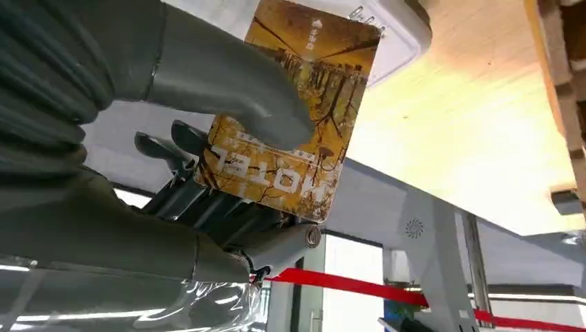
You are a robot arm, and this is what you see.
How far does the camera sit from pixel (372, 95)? It's about 23.4 cm away.
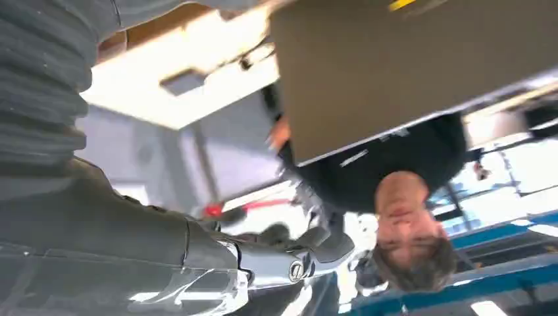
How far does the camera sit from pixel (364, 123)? It's about 24.9 cm away.
